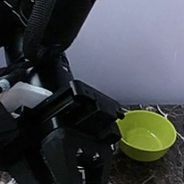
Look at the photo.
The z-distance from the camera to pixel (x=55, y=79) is 24.0 centimeters.
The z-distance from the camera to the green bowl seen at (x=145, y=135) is 58.2 centimeters.
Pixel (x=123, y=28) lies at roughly 64.9 centimeters from the camera.
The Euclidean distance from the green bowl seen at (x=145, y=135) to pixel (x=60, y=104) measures 40.0 centimeters.
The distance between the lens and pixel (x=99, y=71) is 69.9 centimeters.
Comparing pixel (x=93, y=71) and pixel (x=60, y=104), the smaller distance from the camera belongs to pixel (x=60, y=104).
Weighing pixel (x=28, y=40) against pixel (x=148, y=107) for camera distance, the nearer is pixel (x=28, y=40).
